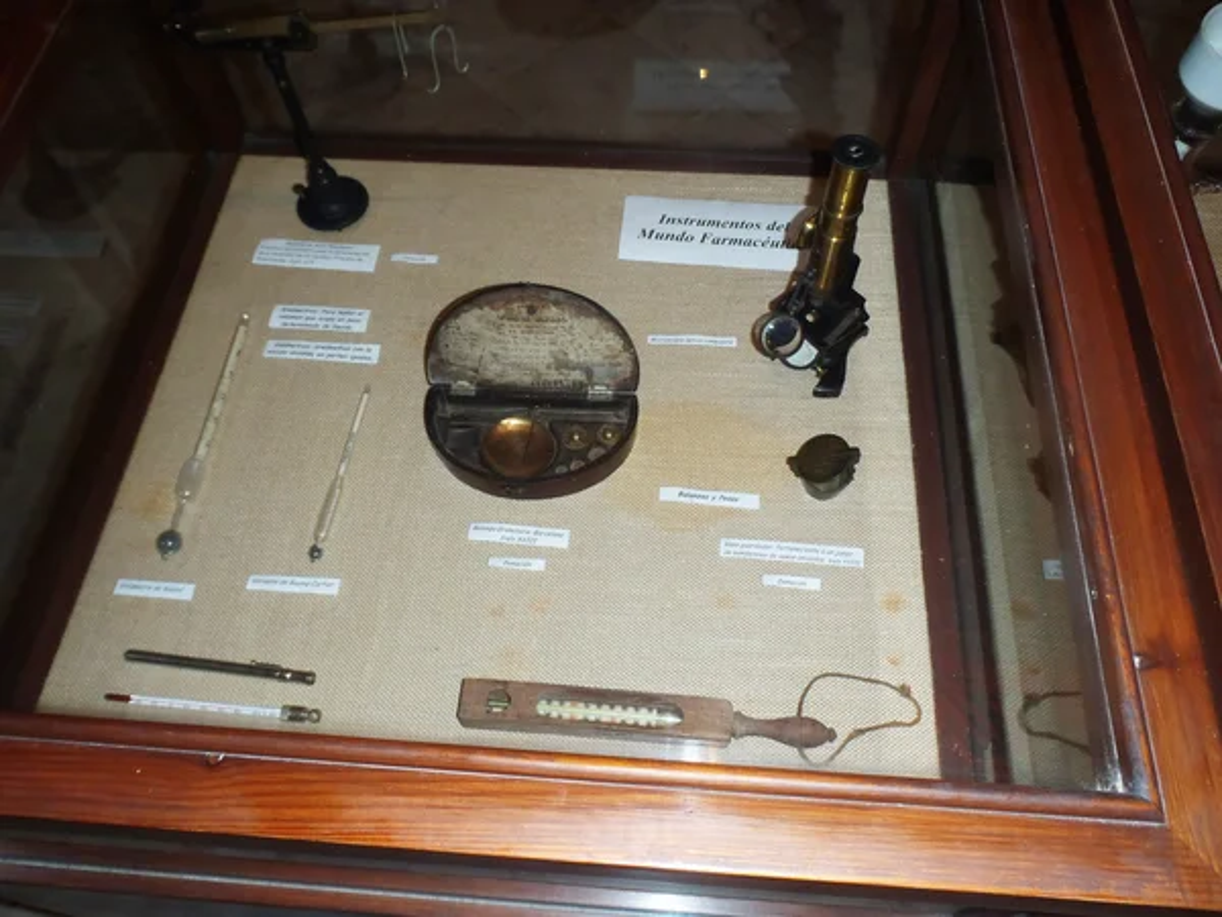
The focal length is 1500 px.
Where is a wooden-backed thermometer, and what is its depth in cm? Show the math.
Location: (622, 716)
Endpoints: (459, 699), (834, 732)
Span in pixels = √((834 − 459)² + (732 − 699)²) = 376 px
Physical span ≈ 27.4 cm
Depth = focal length × physical span ÷ span in pixels = 1500 × 27.4 ÷ 376 = 109.3 cm
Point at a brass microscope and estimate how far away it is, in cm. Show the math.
Location: (825, 278)
Endpoints: (813, 394), (856, 135)
Span in pixels = √((856 − 813)² + (394 − 135)²) = 263 px
Physical span ≈ 21.5 cm
Depth = focal length × physical span ÷ span in pixels = 1500 × 21.5 ÷ 263 = 122.6 cm
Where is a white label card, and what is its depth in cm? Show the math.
Location: (707, 233)
Endpoints: (620, 229), (797, 251)
Span in pixels = √((797 − 620)² + (251 − 229)²) = 178 px
Physical span ≈ 16.4 cm
Depth = focal length × physical span ÷ span in pixels = 1500 × 16.4 ÷ 178 = 138.2 cm
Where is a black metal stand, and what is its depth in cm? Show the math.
Location: (320, 176)
Endpoints: (267, 47), (341, 229)
Span in pixels = √((341 − 267)² + (229 − 47)²) = 196 px
Physical span ≈ 18.1 cm
Depth = focal length × physical span ÷ span in pixels = 1500 × 18.1 ÷ 196 = 138.5 cm
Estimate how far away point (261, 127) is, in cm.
146.8
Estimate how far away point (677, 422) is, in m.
1.262
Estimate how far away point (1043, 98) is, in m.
1.077
